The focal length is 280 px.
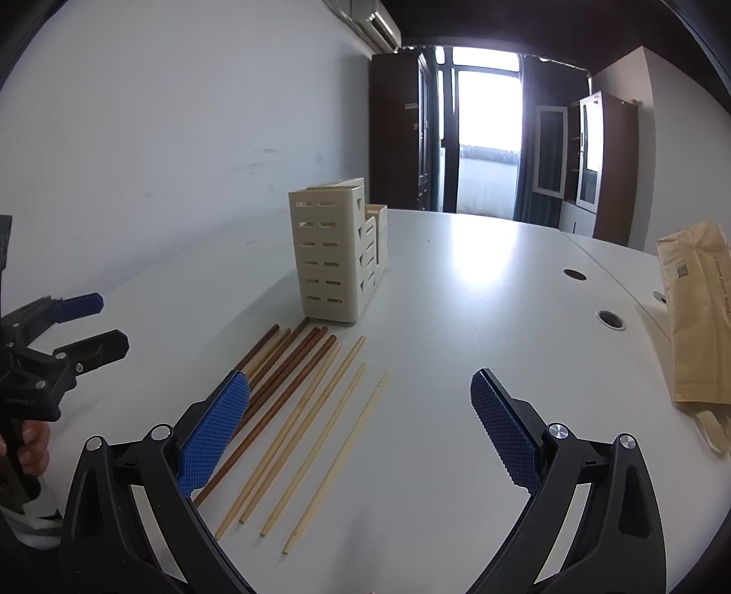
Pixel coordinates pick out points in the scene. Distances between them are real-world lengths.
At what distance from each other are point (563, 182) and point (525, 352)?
2.770 m

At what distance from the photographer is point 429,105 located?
220.3cm

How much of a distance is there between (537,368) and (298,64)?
1.557 m

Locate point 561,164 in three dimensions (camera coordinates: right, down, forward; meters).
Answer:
(1.925, -1.335, 2.032)

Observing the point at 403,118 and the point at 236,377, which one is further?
the point at 403,118

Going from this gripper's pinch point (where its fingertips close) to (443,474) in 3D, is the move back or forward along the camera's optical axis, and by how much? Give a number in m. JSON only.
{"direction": "forward", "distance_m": 0.039}

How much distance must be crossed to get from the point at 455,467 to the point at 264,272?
44.9cm

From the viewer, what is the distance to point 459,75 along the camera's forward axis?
2259 mm

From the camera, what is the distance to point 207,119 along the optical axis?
2.273 ft

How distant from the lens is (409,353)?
0.291 m

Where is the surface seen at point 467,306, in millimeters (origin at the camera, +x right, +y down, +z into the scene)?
(142, 9, 374)

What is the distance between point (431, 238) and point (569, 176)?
242.4cm

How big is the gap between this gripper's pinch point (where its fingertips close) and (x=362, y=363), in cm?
15.3

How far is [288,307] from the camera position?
1.248 ft

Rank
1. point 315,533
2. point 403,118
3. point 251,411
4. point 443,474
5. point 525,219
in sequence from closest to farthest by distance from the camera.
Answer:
point 315,533 < point 443,474 < point 251,411 < point 403,118 < point 525,219

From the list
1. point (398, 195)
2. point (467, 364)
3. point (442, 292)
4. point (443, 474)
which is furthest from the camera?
point (398, 195)

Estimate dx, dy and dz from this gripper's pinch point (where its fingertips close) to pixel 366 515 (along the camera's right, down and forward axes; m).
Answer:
(-0.001, 0.104, 0.015)

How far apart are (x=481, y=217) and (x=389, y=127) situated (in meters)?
1.523

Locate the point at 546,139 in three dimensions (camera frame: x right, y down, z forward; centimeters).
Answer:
(180.5, -160.3, 203.1)

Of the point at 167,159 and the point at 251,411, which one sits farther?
the point at 167,159

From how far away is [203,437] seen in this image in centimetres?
6.8

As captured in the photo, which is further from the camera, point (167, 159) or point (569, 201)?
point (569, 201)

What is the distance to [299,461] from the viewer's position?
182 mm

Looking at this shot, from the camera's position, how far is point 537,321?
0.333m

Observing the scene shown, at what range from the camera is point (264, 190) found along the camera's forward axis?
1076 mm

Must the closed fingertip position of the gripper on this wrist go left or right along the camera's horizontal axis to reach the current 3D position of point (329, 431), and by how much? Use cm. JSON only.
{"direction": "left", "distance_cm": 3.0}

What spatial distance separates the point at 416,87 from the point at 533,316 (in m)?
2.139
